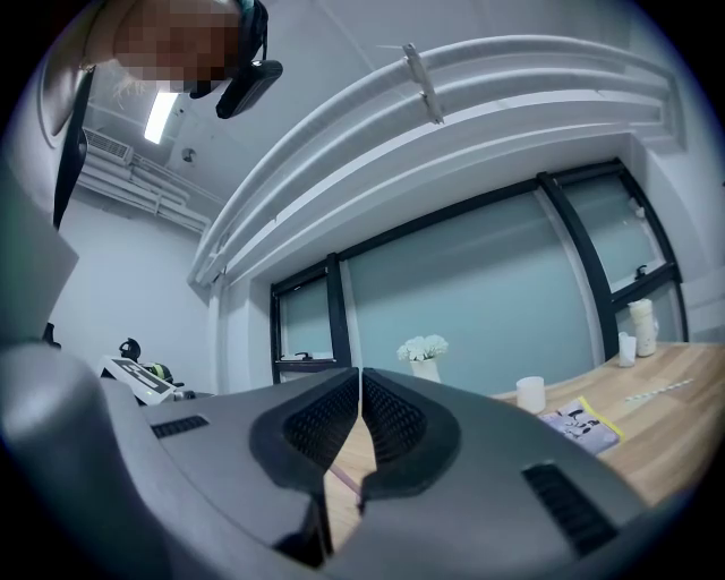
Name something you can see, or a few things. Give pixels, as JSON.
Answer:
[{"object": "small white cup", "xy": [528, 393]}]

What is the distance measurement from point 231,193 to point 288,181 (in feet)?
6.66

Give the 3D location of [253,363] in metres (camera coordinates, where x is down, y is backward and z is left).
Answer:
(0.716, -1.369, 1.037)

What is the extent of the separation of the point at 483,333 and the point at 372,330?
0.70m

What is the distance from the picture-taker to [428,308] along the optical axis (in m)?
1.00

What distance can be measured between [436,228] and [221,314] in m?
2.43

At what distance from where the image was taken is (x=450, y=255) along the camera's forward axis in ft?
3.26

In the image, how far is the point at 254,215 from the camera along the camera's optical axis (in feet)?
3.53

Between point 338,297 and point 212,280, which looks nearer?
point 338,297

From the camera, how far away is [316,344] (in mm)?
1389

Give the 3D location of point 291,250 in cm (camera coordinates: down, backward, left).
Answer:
(-29.2, -130.3, 57.8)

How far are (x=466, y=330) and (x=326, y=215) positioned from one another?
1176 mm

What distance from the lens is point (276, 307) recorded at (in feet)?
5.59

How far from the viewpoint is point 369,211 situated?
38.78 inches

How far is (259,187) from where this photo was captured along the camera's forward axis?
862 mm

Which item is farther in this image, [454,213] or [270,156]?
[454,213]

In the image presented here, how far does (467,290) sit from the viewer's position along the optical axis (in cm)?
90.4

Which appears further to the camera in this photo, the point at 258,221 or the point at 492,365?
the point at 258,221
